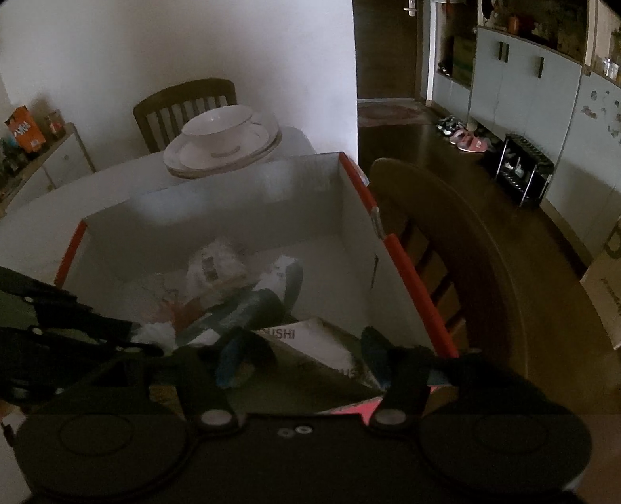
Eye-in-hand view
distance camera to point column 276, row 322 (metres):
0.198
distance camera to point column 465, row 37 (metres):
1.693
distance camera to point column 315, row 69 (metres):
1.052
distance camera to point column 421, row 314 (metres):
0.151
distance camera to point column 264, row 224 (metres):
0.307
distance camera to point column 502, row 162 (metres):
1.601
